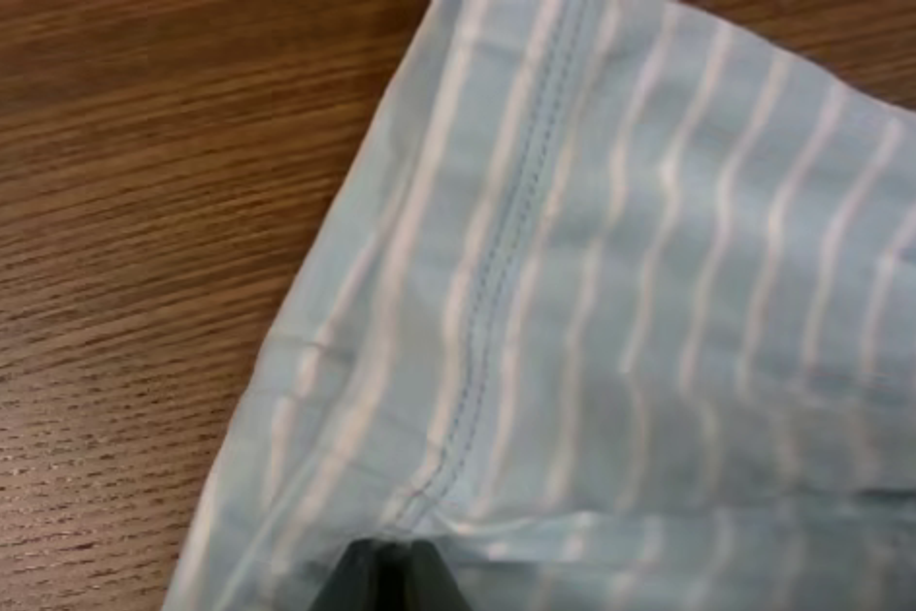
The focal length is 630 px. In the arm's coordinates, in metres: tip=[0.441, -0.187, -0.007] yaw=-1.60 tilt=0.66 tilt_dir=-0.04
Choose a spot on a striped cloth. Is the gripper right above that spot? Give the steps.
Striped cloth: pixel (635, 371)
Where the gripper would land: (391, 568)
Offset right in the picture: about 0.040 m
Offset up in the picture: about 0.031 m
Picture right, in the arm's axes = (cos(yaw), sin(yaw)) = (cos(-1.60), sin(-1.60)) = (-0.029, -1.000)
Picture up, in the arm's axes = (-sin(yaw), cos(yaw)) = (1.000, -0.029)
Move = offset right * picture right + offset up * picture up = 0.040 * (-0.029, -1.000) + 0.031 * (1.000, -0.029) = (0.030, -0.041) m
Target = tip + move = (0.441, -0.187) + (0.030, -0.041) = (0.471, -0.228) m
Distance to move = sqrt(0.030^2 + (-0.041)^2) = 0.051 m
Lined up (within 0.02 m)? 0.051 >= 0.02, so no
